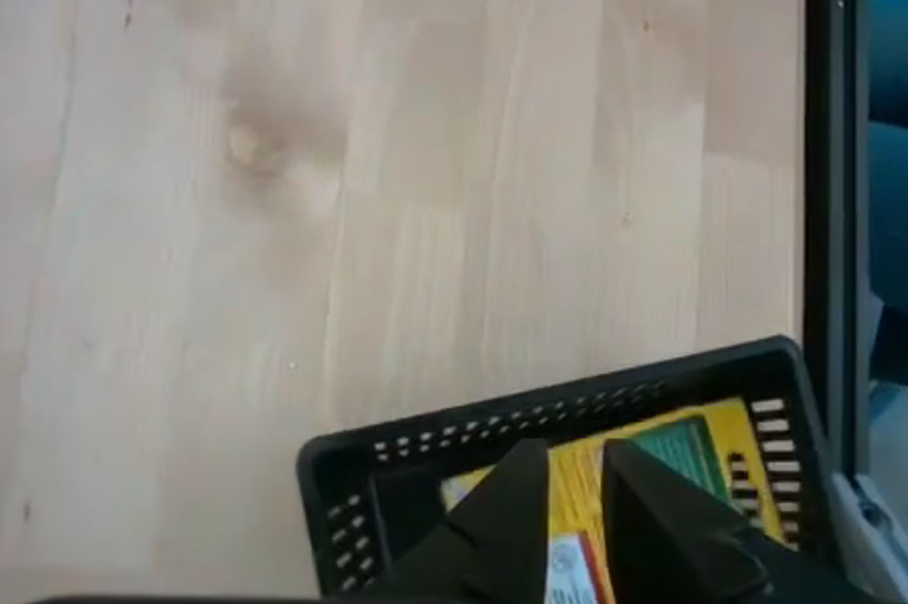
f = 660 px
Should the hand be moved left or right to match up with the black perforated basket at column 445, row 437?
left
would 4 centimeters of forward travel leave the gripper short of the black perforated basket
yes
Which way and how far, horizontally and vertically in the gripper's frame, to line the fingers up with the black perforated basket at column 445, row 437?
3.0 centimeters to the left; 3.4 centimeters down
